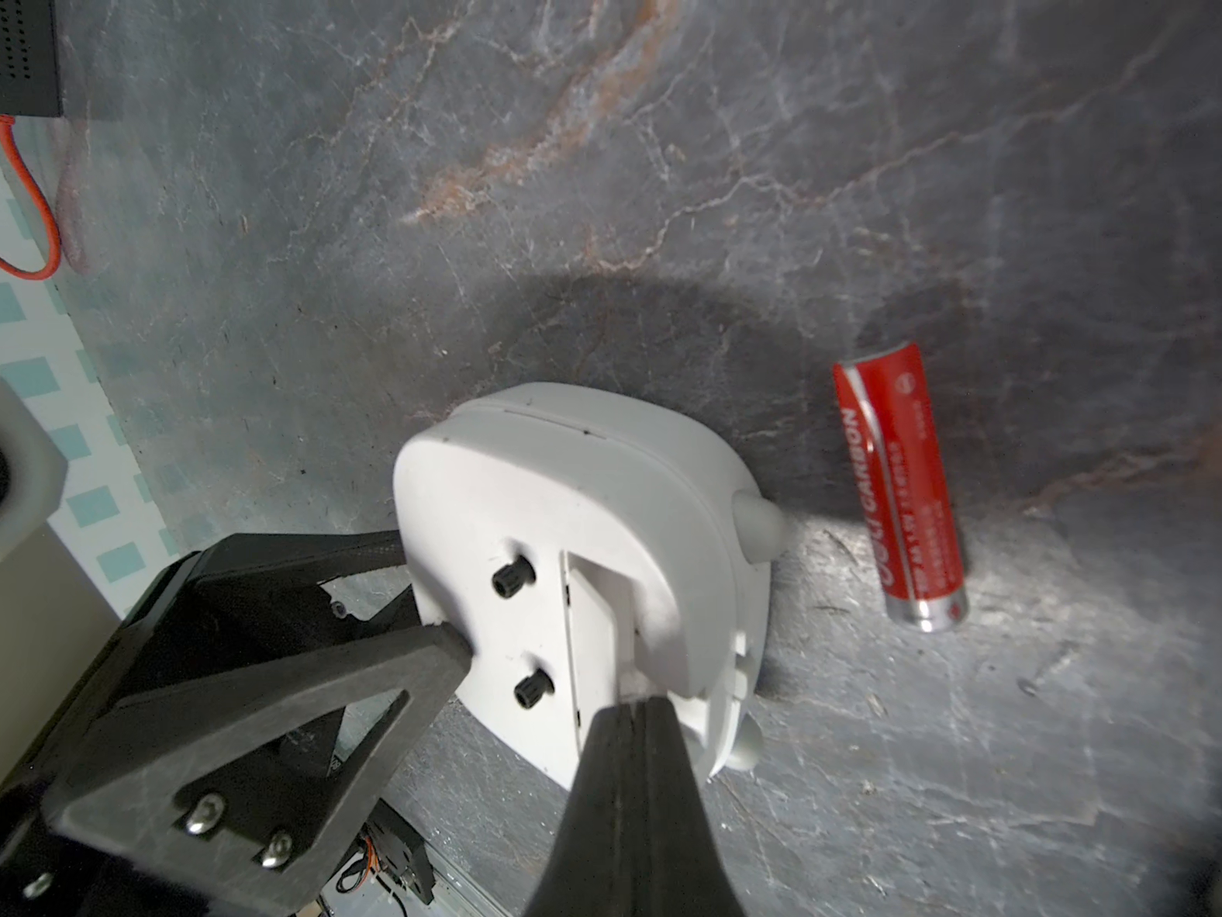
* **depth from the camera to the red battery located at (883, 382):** 8 cm.
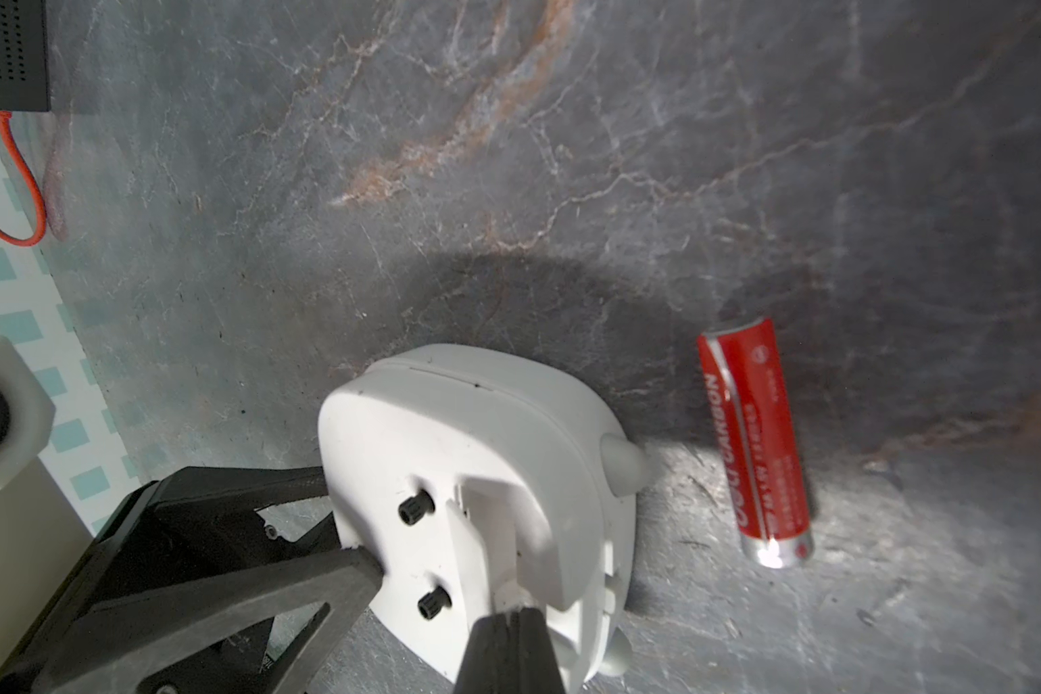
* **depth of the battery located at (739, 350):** 8 cm.
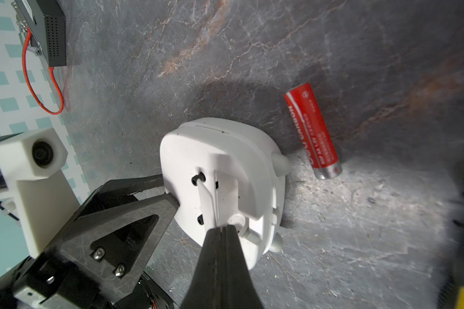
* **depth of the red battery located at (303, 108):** 9 cm.
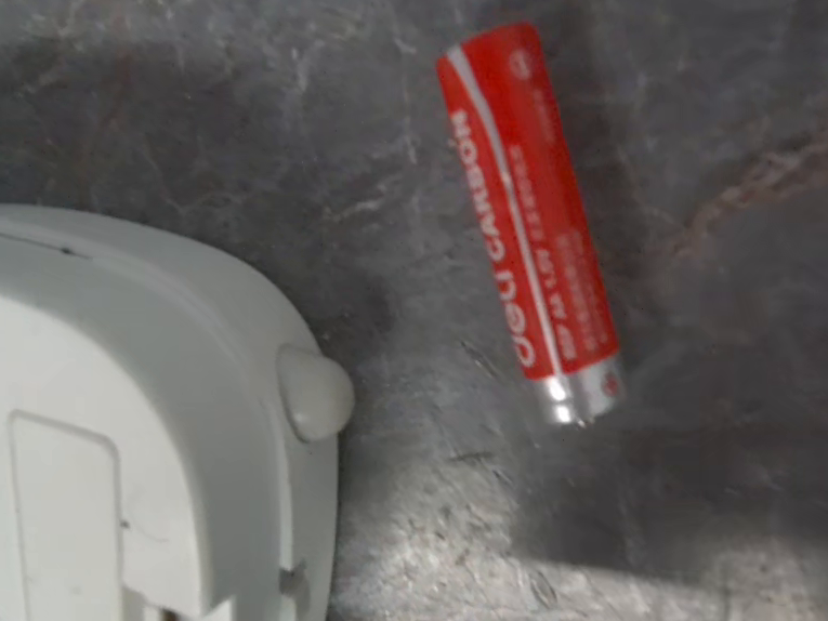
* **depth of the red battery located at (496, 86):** 9 cm.
